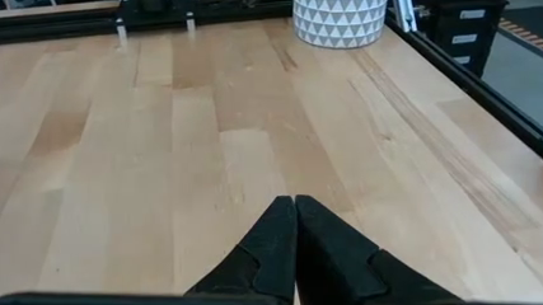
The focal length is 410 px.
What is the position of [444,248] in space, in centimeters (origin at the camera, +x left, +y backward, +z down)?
(-12.2, -30.1, 6.8)

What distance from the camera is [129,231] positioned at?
31.4 centimetres

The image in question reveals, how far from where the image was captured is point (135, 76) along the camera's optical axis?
1.735ft

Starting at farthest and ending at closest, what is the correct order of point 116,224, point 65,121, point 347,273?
point 65,121 → point 116,224 → point 347,273

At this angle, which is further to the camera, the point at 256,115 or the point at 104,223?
the point at 256,115

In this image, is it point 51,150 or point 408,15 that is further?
point 408,15

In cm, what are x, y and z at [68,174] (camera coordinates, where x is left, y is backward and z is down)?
(18.8, -37.0, 2.1)

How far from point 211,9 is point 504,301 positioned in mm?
582

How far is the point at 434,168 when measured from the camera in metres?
0.374

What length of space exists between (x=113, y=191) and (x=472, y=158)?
322mm

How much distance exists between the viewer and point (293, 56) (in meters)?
0.570

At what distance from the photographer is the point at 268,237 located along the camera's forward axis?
7.8 cm

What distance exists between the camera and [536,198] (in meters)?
0.342

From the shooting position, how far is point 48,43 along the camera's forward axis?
622mm

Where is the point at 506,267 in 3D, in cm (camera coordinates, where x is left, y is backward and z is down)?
(-15.9, -28.8, 7.8)

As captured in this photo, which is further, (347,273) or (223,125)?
(223,125)

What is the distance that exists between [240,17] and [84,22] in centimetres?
25.8

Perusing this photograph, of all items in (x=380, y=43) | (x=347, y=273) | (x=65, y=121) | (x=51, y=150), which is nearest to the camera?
(x=347, y=273)

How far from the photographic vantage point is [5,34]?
0.627m

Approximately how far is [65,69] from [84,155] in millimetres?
222

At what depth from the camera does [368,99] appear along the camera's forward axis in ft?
1.550

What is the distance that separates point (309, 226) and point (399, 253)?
0.235m

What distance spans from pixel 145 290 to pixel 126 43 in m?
0.453
